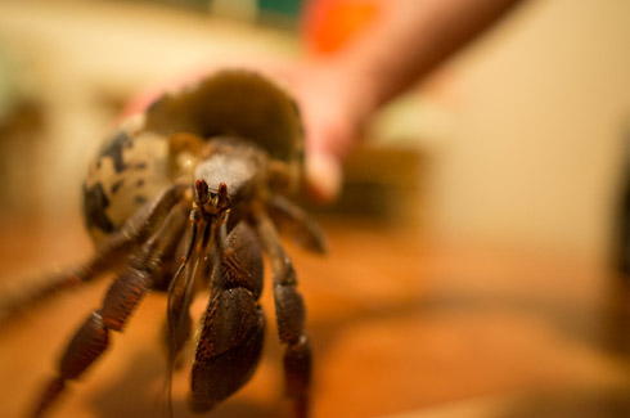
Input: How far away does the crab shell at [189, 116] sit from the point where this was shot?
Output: 21.7 centimeters.
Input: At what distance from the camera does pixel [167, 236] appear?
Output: 18.3 centimeters.
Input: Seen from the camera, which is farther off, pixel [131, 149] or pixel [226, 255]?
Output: Pixel [131, 149].
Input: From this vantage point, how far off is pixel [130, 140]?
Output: 20.2 centimeters.
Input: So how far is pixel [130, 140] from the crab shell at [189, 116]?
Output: 2.5 centimeters.
